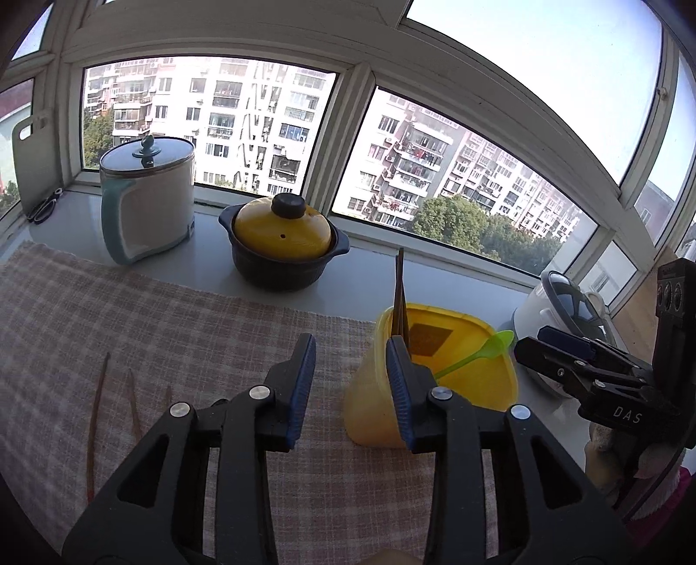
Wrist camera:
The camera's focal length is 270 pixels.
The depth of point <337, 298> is 42.2cm.
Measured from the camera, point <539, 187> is 52.9cm away.
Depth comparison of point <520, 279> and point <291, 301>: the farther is point <520, 279>.
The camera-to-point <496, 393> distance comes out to 21.8cm.
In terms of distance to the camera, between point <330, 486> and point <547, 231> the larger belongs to point <547, 231>.
